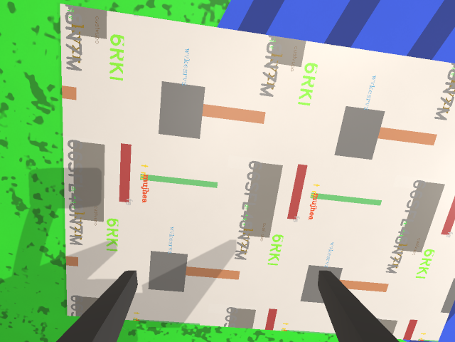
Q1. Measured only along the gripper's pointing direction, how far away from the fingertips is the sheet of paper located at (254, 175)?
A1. about 7.6 centimeters

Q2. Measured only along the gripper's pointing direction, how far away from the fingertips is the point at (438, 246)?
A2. about 8.1 centimeters

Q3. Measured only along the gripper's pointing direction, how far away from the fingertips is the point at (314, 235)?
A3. about 7.7 centimeters

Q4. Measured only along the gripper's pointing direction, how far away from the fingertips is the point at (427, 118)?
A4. about 8.1 centimeters

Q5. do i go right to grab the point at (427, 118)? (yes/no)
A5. yes

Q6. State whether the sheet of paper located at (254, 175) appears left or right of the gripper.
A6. right

